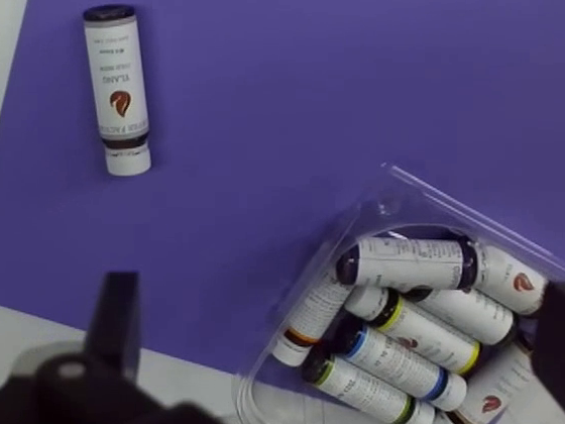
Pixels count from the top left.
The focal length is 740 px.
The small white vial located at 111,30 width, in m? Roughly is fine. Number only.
0.02
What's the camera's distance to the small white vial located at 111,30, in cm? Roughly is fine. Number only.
33
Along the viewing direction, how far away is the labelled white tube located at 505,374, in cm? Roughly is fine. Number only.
40
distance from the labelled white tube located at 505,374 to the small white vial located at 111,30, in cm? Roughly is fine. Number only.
28
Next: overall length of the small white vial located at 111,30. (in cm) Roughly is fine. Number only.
8
